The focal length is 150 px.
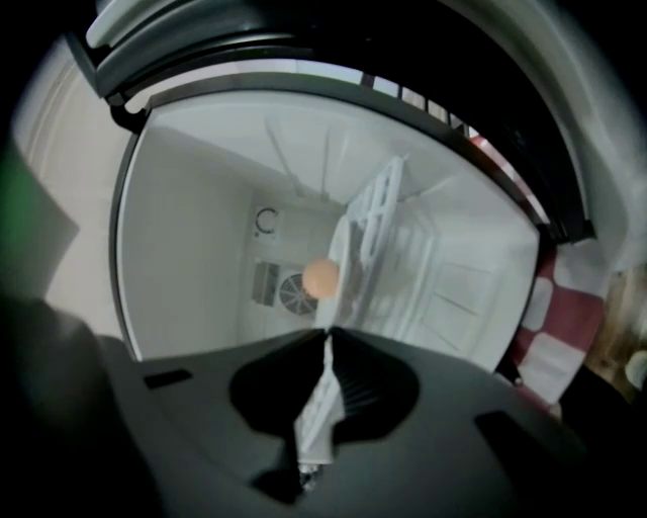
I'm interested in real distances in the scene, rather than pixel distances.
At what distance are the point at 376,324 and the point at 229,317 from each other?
29.7 cm

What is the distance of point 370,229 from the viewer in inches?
4.68

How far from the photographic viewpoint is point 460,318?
7.13 inches

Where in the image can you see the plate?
[315, 405]

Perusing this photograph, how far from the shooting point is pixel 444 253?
248mm

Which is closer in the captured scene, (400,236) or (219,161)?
(219,161)

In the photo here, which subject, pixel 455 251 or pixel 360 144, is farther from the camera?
pixel 455 251

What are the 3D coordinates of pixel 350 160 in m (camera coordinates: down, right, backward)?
(-0.074, 0.018, -0.106)

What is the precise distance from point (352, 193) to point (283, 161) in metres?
0.089

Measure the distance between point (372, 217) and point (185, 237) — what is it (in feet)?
0.635

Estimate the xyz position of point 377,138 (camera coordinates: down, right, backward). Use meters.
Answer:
(-0.070, 0.030, -0.075)

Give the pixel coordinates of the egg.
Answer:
(321, 279)

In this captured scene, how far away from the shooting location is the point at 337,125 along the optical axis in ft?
0.237

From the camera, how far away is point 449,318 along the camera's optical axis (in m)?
0.203

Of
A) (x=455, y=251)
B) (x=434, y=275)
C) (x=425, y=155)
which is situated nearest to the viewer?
(x=425, y=155)

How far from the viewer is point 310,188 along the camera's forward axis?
0.189 metres

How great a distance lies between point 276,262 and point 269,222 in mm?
75

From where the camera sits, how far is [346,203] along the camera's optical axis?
222 mm

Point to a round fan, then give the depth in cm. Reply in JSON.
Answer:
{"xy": [294, 293], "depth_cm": 26.9}

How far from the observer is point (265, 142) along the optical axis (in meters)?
0.096
